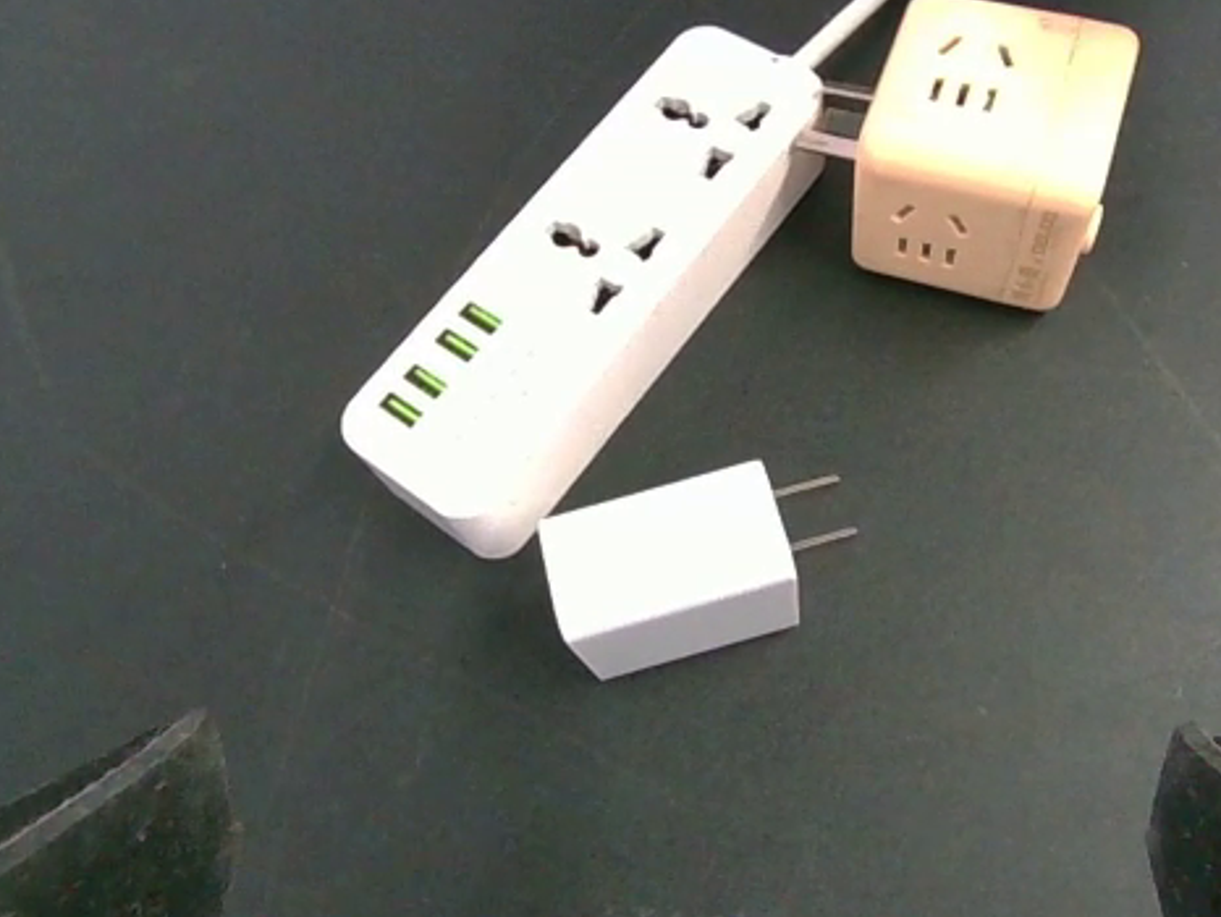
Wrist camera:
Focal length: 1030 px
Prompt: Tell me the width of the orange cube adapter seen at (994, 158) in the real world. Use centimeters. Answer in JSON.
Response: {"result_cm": 5.7}

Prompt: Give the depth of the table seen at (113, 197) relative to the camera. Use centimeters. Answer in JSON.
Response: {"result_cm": 33.8}

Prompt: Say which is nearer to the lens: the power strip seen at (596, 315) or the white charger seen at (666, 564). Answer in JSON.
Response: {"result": "white charger"}

